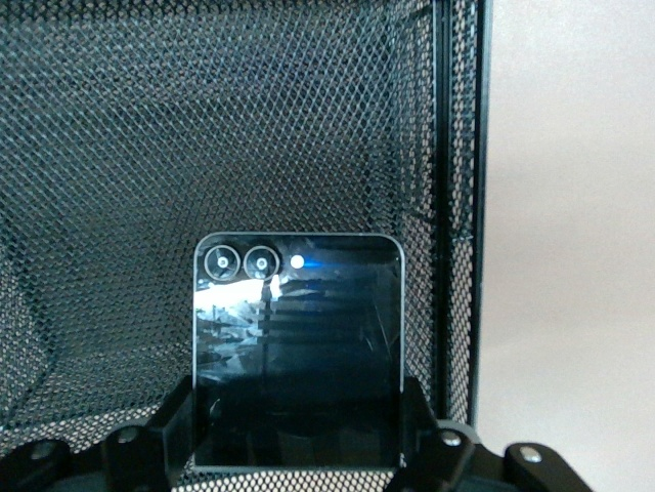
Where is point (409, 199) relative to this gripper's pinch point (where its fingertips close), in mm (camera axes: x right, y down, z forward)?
(49, -83, 28)

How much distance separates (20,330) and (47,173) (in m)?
0.103

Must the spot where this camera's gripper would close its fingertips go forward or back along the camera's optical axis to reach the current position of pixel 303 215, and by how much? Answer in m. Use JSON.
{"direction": "forward", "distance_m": 0.110}

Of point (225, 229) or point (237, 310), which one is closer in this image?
point (237, 310)

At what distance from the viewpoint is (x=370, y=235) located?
14.0 centimetres

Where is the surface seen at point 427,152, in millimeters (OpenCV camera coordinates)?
(38, -37, 154)

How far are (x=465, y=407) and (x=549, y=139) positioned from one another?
0.720 ft

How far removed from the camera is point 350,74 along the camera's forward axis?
0.831 feet

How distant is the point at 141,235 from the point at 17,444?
0.435 feet

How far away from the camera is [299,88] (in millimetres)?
251

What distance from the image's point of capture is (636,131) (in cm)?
29.6

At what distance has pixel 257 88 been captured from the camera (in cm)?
24.8

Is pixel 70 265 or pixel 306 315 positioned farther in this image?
pixel 70 265

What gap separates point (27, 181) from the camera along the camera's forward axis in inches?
9.53

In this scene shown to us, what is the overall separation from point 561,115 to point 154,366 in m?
0.343

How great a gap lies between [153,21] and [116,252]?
5.72 inches

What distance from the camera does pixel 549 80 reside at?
0.902 feet

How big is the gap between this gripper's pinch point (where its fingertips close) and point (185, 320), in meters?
0.153

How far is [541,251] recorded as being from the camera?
0.316 meters

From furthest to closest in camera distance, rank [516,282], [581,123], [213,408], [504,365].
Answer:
[504,365] → [516,282] → [581,123] → [213,408]

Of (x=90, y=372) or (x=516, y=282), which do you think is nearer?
(x=90, y=372)

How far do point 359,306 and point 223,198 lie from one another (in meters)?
0.156

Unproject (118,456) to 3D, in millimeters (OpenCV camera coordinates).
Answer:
(-54, 54, 101)

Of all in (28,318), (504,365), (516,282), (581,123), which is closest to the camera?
(28,318)

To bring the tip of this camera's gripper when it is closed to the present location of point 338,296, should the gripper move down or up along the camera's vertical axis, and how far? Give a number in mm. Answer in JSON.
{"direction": "up", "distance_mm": 42}

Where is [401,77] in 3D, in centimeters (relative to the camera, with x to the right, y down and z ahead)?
(4.2, -10.0, 23.2)

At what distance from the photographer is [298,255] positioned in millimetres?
140
